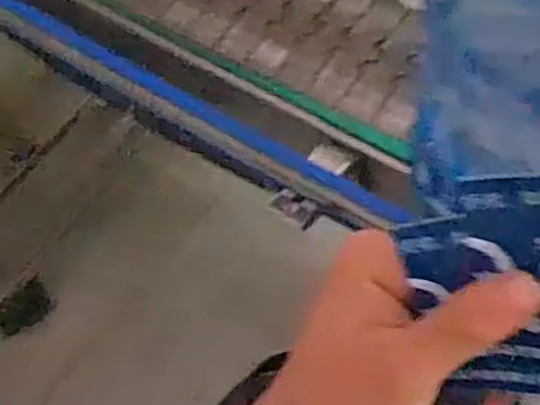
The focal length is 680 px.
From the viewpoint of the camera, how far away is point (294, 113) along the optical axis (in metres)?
0.775

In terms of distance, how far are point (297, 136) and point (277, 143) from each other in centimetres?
2.6

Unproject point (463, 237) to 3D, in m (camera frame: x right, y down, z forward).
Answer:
(0.064, 0.011, 0.217)

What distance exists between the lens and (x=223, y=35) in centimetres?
76.7

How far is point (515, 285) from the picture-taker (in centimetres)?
21.1

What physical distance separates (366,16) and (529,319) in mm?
584

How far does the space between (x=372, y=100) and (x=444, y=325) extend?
1.645ft

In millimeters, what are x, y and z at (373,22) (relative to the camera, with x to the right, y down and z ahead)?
(113, -196, 742)

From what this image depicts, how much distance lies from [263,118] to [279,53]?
0.077 meters

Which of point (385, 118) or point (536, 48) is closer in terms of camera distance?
point (536, 48)

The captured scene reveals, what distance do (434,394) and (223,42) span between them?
0.593 metres

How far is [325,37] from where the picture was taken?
742mm

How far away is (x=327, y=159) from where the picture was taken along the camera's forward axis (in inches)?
25.57

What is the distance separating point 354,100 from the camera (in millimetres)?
695

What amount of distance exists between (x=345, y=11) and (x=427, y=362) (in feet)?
1.921

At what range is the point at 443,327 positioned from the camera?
21.9cm

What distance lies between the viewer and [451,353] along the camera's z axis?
0.728 feet

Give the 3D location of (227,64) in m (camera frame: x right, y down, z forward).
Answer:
(-0.042, -0.147, 0.758)

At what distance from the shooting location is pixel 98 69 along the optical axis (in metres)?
0.832
